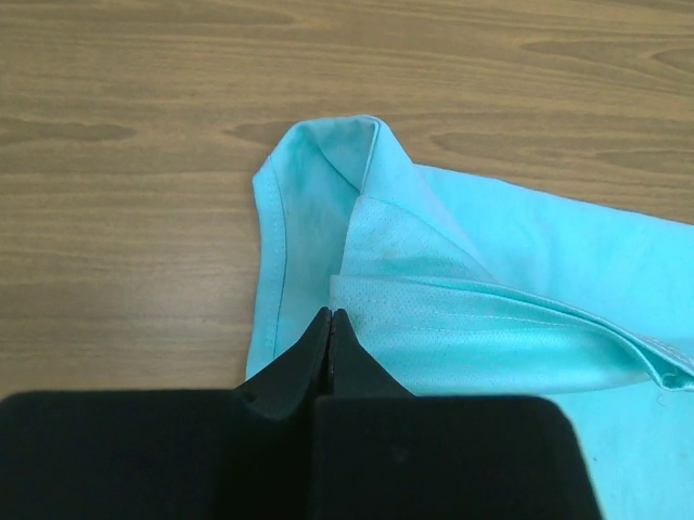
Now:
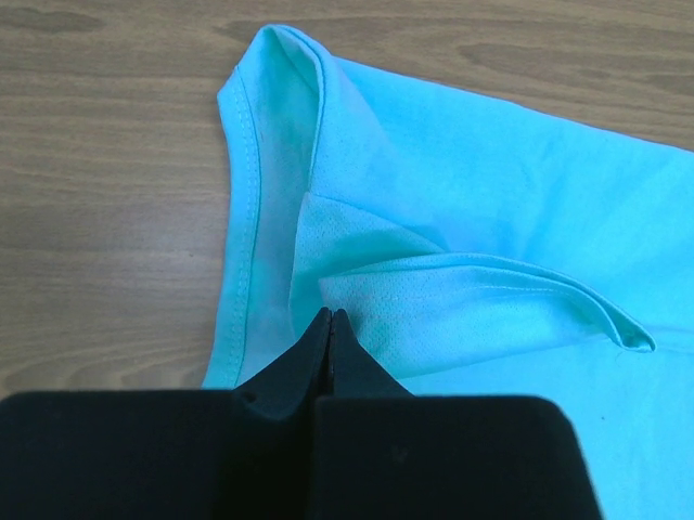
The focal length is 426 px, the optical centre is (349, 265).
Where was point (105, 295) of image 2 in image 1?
[130, 357]
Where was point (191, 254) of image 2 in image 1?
[204, 320]
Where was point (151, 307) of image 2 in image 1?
[169, 367]
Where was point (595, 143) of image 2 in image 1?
[555, 212]
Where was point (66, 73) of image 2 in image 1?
[103, 172]
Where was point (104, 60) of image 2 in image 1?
[134, 160]
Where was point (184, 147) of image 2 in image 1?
[199, 229]
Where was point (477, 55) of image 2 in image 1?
[447, 143]
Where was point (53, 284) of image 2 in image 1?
[86, 349]
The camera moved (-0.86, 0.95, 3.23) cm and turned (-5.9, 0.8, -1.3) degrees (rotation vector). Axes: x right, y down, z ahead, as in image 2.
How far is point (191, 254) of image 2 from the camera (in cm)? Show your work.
Match in image 1: (204, 320)
Lens distortion: small
With the camera's turn undone = (204, 320) rotated by (5.9, -0.8, 1.3) degrees = (198, 273)
Shift in y = 273 − 254 = 19 px
Pixels from centre = 273 − 265 = 8 px
Depth = (focal length × move down − pixels from centre × move ahead) ÷ shift = (426 × 0.95 − 8 × 3.23) ÷ 19 = (404.7 − 25.84) ÷ 19 = 378.86 ÷ 19 = 19.9 cm
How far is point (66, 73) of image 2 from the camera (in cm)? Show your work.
Match in image 1: (103, 172)
Lens distortion: small
With the camera's turn undone = (103, 172) rotated by (5.9, -0.8, 1.3) degrees = (90, 118)
Shift in y = 118 − 73 = 45 px
Pixels from centre = 118 − 265 = -147 px
Depth = (focal length × move down − pixels from centre × move ahead) ÷ shift = (426 × 0.95 − (-147) × 3.23) ÷ 45 = (404.7 − (-474.81)) ÷ 45 = 879.51 ÷ 45 = 19.5 cm
